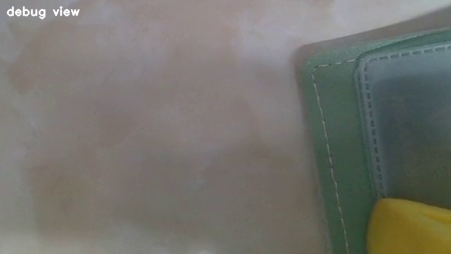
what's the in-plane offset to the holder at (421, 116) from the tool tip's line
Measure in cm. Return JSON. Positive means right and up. {"right_cm": 6, "up_cm": 2}
